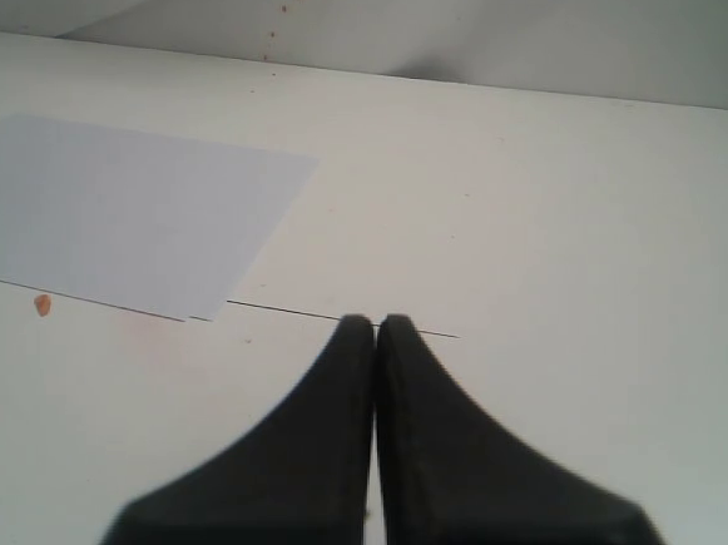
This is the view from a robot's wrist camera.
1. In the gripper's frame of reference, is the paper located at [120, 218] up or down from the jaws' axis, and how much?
It's 86 millimetres down.
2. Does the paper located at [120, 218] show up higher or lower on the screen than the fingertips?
In the photo, the paper located at [120, 218] appears higher than the fingertips.
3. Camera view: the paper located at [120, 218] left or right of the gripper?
Left, judging by the image.
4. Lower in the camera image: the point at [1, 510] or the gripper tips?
In the camera image, the point at [1, 510] appears lower than the gripper tips.
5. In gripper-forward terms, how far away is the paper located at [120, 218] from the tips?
Looks like 332 millimetres.
